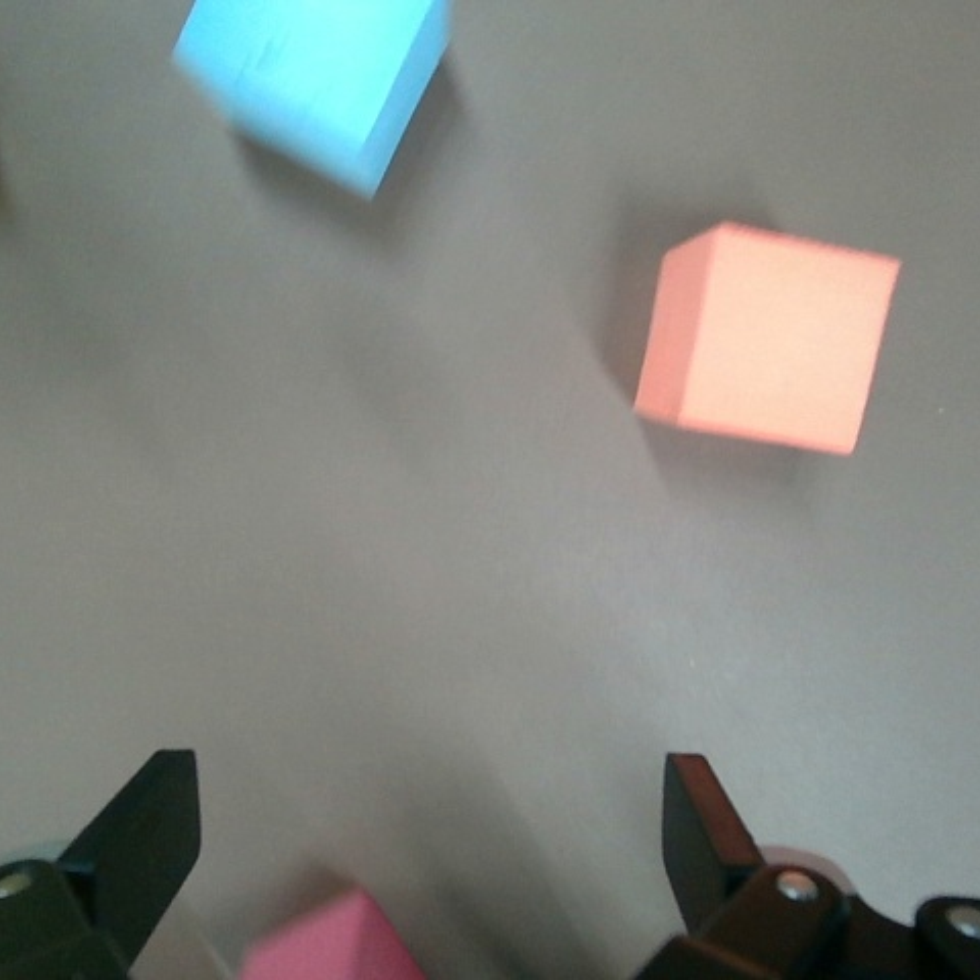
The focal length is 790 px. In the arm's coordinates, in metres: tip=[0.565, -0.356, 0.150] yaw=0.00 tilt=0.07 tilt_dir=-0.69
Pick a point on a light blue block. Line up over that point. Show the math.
Light blue block: pixel (321, 76)
Spot straight below the gripper: (433, 602)
Offset right in the image ≈ -0.028 m
Offset up in the image ≈ 0.176 m
Image right, in the arm's axes = (cos(yaw), sin(yaw)) = (cos(0.00), sin(0.00)) = (1.000, 0.000)
Image up, in the arm's axes = (-sin(yaw), cos(yaw)) = (0.000, 1.000)
Move = offset right * image right + offset up * image up = -0.028 * (1.000, 0.000) + 0.176 * (0.000, 1.000) = (-0.028, 0.176) m
Target = tip + move = (0.565, -0.356) + (-0.028, 0.176) = (0.537, -0.180) m
Length of the move = sqrt((-0.028)^2 + 0.176^2) = 0.178 m
Lined up before moving (within 0.02 m)? 0.178 >= 0.02, so no
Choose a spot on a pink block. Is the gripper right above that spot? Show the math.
Pink block: pixel (766, 321)
Spot straight below the gripper: (433, 602)
Offset right in the image ≈ 0.107 m
Offset up in the image ≈ 0.103 m
Image right, in the arm's axes = (cos(yaw), sin(yaw)) = (cos(0.00), sin(0.00)) = (1.000, 0.000)
Image up, in the arm's axes = (-sin(yaw), cos(yaw)) = (0.000, 1.000)
Move = offset right * image right + offset up * image up = 0.107 * (1.000, 0.000) + 0.103 * (0.000, 1.000) = (0.107, 0.103) m
Target = tip + move = (0.565, -0.356) + (0.107, 0.103) = (0.672, -0.253) m
Length of the move = sqrt(0.107^2 + 0.103^2) = 0.149 m
Lined up (within 0.02 m)? 0.149 >= 0.02, so no
